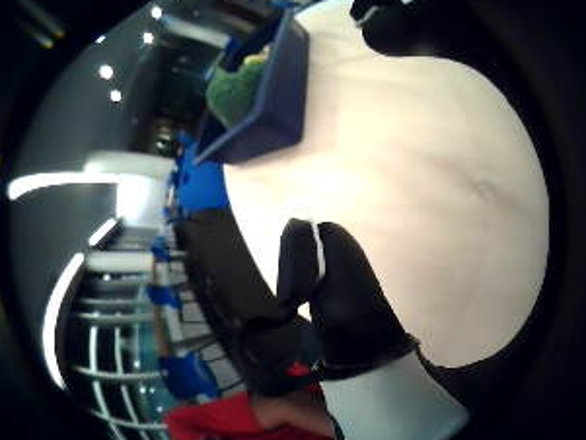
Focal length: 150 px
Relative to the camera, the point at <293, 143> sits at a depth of 20.5 cm.
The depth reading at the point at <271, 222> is 24.5 cm.
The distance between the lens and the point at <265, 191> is 25.4 cm.
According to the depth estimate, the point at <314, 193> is 19.8 cm from the camera.
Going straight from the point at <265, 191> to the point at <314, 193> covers 9.4 cm.
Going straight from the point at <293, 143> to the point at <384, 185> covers 13.4 cm.
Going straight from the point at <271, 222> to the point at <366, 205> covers 14.5 cm.
